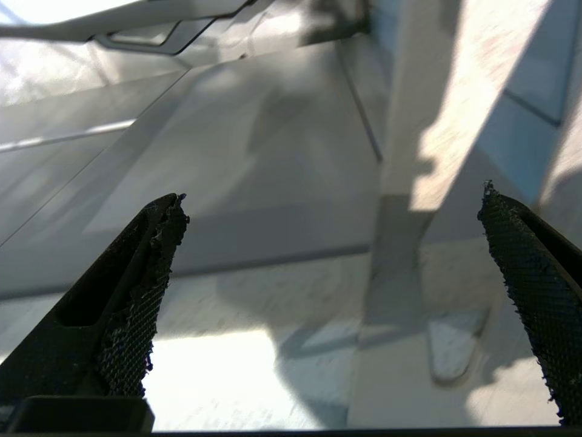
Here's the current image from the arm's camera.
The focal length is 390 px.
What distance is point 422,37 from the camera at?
That's 9.6 cm.

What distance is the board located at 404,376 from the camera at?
That's 17.2 cm.

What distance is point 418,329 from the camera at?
That's 15.5 cm.

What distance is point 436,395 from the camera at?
That's 18.2 cm.

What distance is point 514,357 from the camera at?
That's 16.6 cm.

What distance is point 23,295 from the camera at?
That's 24.7 cm.

